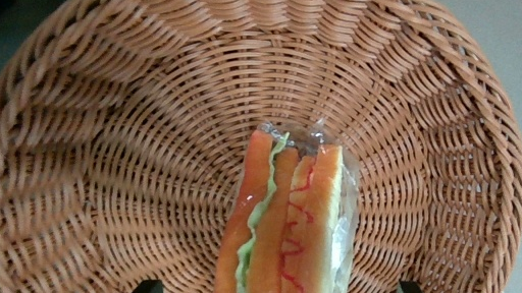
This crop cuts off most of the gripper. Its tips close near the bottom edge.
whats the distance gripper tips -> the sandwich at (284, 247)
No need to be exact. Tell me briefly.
17 mm in a straight line.
